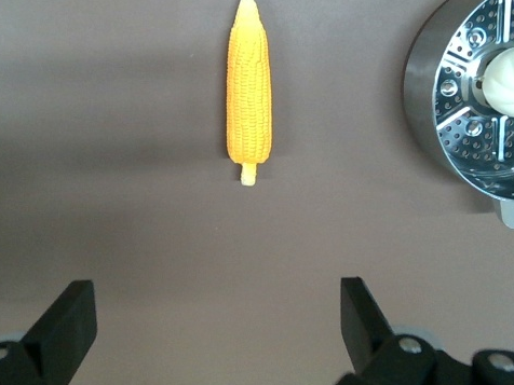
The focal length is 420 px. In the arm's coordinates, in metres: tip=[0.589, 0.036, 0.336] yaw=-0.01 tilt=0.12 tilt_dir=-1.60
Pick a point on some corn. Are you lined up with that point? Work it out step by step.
Corn: at (249, 120)
Where the gripper would land: (234, 125)
Gap right in the picture ≈ 0.016 m
Gap up in the picture ≈ 0.006 m
Picture right, in the arm's axes = (cos(yaw), sin(yaw)) = (cos(-0.01), sin(-0.01)) = (1.000, -0.010)
Picture up, in the arm's axes = (-sin(yaw), cos(yaw)) = (0.010, 1.000)
Move = gap right × picture right + gap up × picture up = 0.016 × (1.000, -0.010) + 0.006 × (0.010, 1.000) = (0.016, 0.006) m
Target = tip + move = (0.589, 0.036) + (0.016, 0.006) = (0.605, 0.042) m
Distance to move = √(0.016² + 0.006²) = 0.017 m
Lined up (within 0.02 m)? 0.017 < 0.02, so yes
